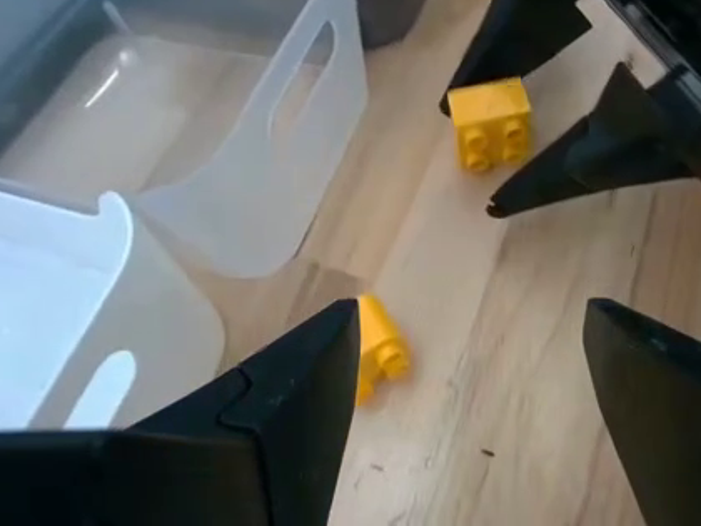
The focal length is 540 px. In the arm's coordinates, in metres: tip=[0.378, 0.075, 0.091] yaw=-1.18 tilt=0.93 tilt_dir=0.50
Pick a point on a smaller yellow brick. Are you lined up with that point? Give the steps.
Smaller yellow brick: at (378, 349)
Going straight down, the gripper lands at: (498, 432)
Error right in the image ≈ -0.037 m
Error up in the image ≈ 0.022 m
Image right, in the arm's axes = (cos(yaw), sin(yaw)) = (cos(-1.18), sin(-1.18)) = (0.381, -0.925)
Image up, in the arm's axes = (-sin(yaw), cos(yaw)) = (0.925, 0.381)
Move = error right × image right + error up × image up = -0.037 × (0.381, -0.925) + 0.022 × (0.925, 0.381) = (0.006, 0.043) m
Goal = tip + move = (0.378, 0.075) + (0.006, 0.043) = (0.384, 0.118) m
Distance to move = √(0.006² + 0.043²) = 0.043 m
Lined up (within 0.02 m)? 0.043 ≥ 0.02, so no
